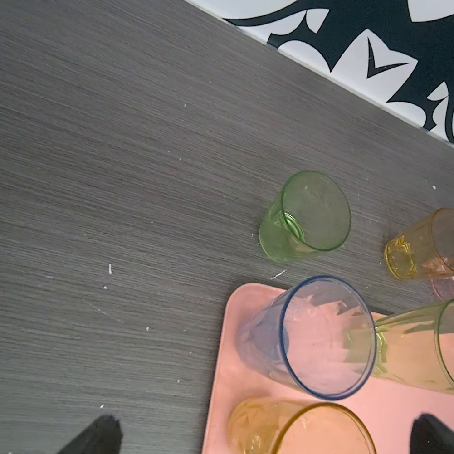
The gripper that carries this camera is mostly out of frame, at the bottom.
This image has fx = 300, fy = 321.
(1) Measure how far the pink tray at (386, 403) is from the gripper's fingertips.
Solution: approximately 36.1 centimetres
